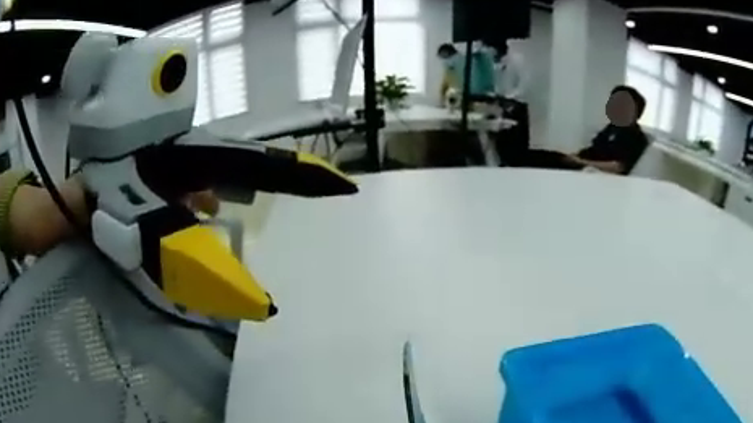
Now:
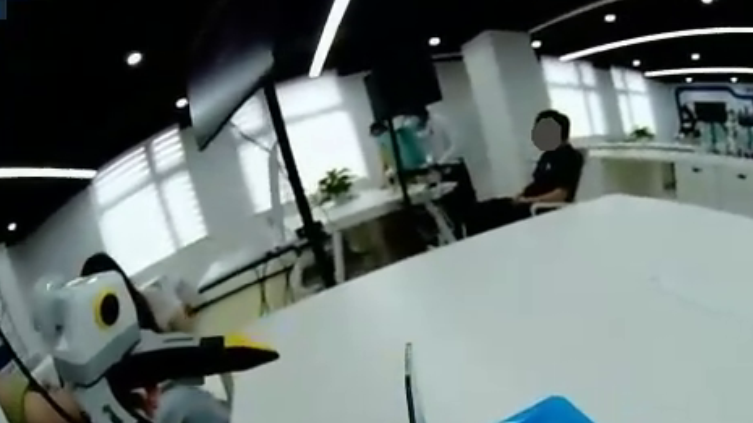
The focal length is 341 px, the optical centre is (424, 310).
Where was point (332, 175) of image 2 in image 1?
[391, 80]
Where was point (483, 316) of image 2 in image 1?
[549, 239]
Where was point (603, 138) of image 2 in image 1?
[665, 135]
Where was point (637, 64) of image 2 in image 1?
[722, 81]
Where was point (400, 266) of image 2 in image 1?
[457, 172]
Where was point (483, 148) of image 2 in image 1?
[547, 101]
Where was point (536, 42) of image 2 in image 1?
[631, 23]
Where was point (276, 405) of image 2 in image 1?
[307, 266]
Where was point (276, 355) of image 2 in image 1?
[352, 189]
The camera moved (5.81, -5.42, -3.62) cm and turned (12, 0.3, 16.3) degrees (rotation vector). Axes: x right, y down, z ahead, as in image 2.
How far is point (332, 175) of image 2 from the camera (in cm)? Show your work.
In image 1: (391, 80)
Lens distortion: too large to triangulate
Depth by eye ≈ 282.6 cm
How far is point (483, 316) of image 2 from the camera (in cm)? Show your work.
In image 1: (549, 239)
Lens distortion: too large to triangulate
Depth by eye ≈ 45.8 cm
